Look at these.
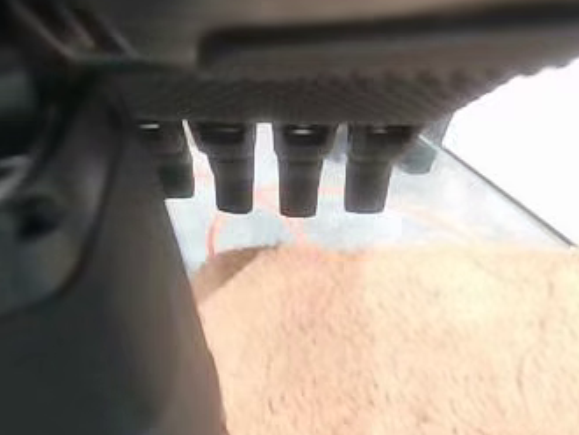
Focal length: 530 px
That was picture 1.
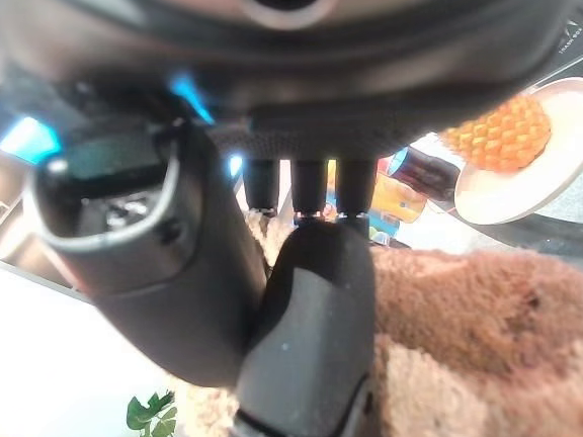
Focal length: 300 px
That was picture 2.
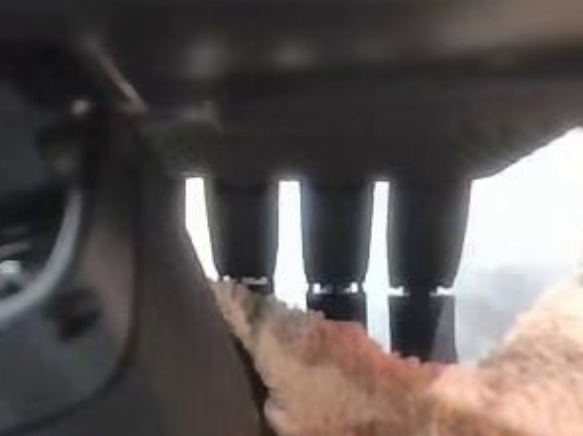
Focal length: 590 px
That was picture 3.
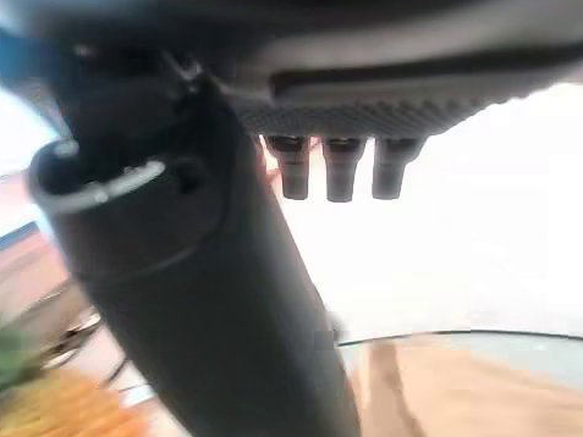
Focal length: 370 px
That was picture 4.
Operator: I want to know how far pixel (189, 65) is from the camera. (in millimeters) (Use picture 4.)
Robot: Its depth is about 55 millimeters.
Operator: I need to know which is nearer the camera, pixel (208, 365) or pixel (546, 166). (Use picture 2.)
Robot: Pixel (208, 365) is closer.
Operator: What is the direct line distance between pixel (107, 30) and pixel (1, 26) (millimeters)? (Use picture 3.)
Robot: approx 9 millimeters
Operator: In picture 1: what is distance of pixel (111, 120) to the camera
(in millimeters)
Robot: Estimated at 60 millimeters.
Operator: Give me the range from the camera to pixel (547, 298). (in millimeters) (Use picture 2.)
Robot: 77 millimeters or so.
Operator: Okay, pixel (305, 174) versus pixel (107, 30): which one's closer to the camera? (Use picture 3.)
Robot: Pixel (107, 30) is closer to the camera.
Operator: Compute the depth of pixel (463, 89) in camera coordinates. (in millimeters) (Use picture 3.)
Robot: Roughly 57 millimeters from the viewpoint.
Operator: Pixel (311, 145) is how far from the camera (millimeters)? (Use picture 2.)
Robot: Close to 79 millimeters.
